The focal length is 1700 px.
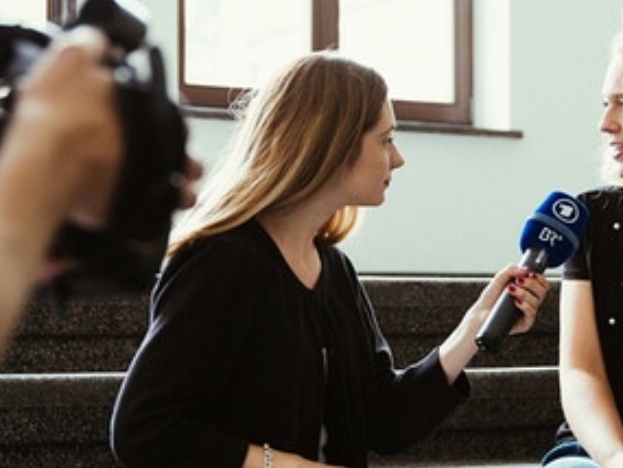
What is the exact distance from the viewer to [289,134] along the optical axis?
2584 millimetres

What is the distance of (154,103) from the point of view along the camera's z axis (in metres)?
0.59

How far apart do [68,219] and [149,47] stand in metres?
0.10

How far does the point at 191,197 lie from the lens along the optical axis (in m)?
0.66

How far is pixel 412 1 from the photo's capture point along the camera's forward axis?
19.2 ft

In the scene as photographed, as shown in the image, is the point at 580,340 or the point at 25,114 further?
the point at 580,340

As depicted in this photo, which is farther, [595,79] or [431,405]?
[595,79]

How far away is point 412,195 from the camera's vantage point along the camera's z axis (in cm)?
554

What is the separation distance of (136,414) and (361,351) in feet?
1.51

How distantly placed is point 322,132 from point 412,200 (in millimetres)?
2973

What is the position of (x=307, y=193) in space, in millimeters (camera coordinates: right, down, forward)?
(-7, -62, 2596)

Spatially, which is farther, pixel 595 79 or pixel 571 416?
pixel 595 79

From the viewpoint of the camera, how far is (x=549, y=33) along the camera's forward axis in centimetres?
582

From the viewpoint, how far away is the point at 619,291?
111 inches

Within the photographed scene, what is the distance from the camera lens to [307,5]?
5.66m

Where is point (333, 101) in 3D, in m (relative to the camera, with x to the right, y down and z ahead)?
(0.03, -0.20, 2.58)

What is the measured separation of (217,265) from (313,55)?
0.37 meters

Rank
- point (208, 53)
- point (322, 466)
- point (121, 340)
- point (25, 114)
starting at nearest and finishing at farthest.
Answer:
1. point (25, 114)
2. point (322, 466)
3. point (121, 340)
4. point (208, 53)

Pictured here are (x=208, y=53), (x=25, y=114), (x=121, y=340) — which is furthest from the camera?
(x=208, y=53)

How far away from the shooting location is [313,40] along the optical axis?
5.64 metres

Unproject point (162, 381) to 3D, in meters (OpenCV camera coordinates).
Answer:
(-0.21, 0.21, 2.40)

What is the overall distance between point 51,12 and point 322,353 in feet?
9.18

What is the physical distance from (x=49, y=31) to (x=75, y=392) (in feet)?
7.54
